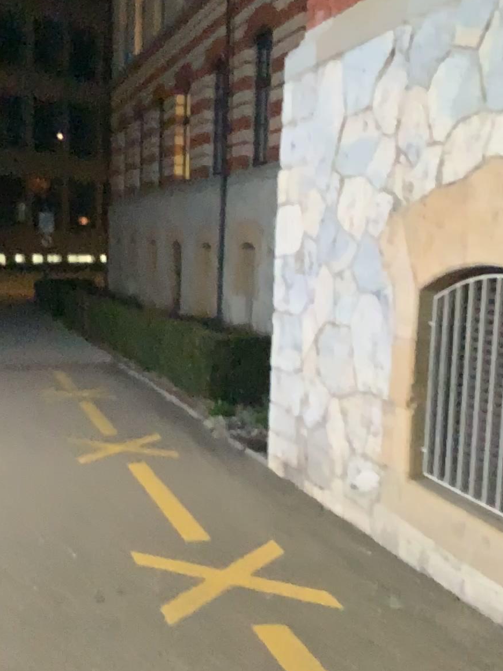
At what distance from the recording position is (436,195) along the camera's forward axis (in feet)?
14.8

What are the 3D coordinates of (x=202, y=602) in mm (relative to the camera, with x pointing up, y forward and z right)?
(-1197, 4133, -220)

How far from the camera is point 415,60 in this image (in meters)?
4.69

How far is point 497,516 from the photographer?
13.6 feet

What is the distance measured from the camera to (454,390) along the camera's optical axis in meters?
4.47

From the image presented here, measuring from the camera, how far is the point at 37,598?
415 centimetres

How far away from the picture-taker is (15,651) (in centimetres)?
359

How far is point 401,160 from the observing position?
15.8 feet

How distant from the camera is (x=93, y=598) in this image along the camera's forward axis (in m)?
4.17

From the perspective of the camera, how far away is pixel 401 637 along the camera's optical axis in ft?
12.5
